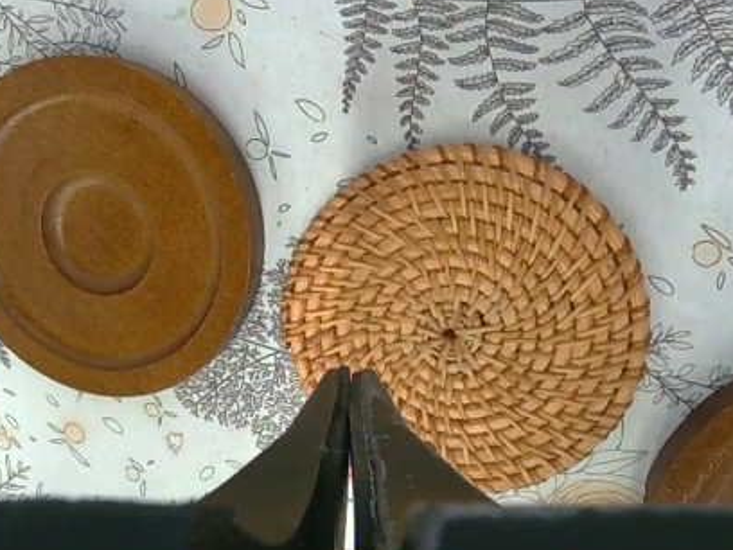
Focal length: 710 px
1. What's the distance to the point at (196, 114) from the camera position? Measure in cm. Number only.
20.3
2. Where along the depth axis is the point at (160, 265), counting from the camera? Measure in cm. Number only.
22.0
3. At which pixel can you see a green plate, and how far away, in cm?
Not in this picture.
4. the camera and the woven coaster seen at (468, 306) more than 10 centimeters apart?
Yes.
